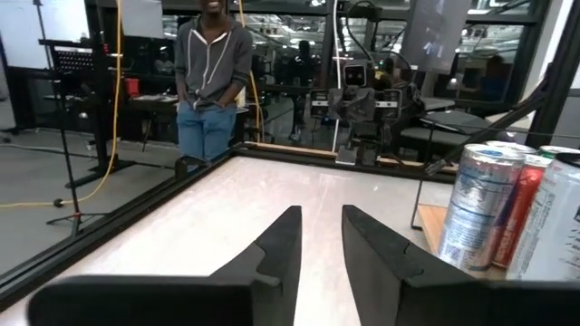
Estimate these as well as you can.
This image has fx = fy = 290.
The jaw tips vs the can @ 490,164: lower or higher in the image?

Lower

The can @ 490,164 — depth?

Roughly 0.28 m

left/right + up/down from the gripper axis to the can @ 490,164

0.18 m right, 0.04 m down

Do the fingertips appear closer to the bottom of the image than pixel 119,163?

Yes

